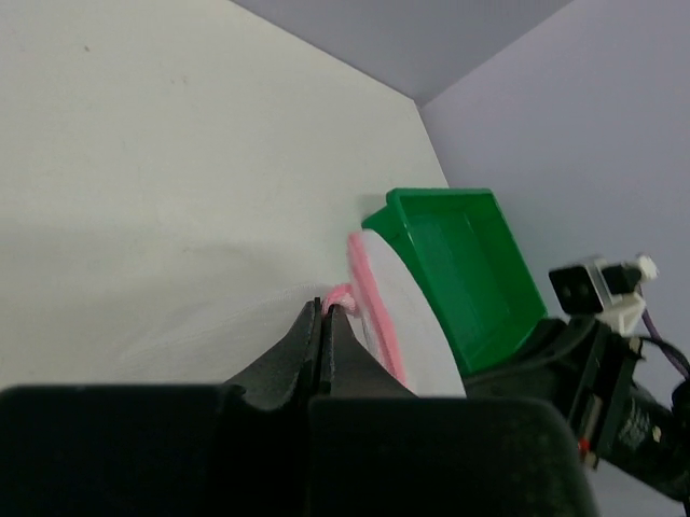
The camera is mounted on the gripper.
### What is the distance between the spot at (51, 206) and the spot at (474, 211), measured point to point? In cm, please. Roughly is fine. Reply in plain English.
65 cm or so.

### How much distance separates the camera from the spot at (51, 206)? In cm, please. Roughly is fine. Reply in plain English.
26 cm, roughly.

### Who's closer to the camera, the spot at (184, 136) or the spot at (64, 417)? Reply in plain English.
It's the spot at (64, 417).

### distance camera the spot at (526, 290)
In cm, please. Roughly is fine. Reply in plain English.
Around 73 cm.

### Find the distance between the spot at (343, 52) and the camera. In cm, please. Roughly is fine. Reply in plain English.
I'd estimate 63 cm.

